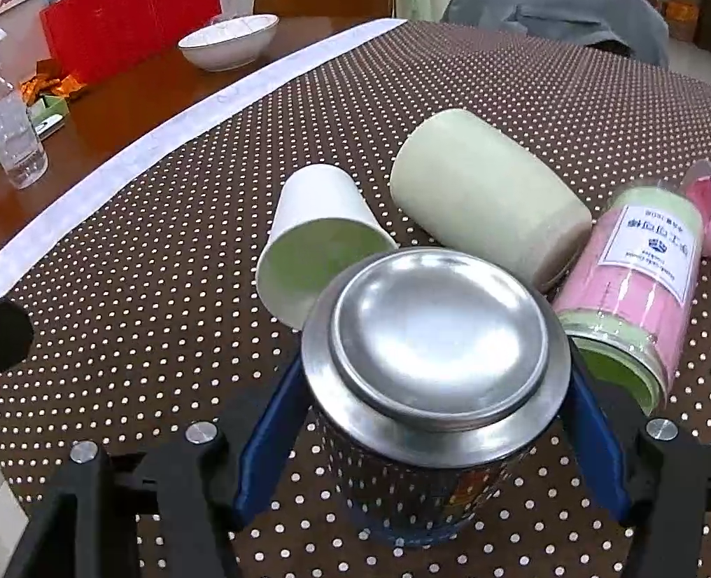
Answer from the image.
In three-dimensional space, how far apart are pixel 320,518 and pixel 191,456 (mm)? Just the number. 115
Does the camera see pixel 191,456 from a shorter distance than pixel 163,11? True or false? true
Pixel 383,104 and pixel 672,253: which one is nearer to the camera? pixel 672,253
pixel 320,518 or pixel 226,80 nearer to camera pixel 320,518
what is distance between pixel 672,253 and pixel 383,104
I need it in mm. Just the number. 340
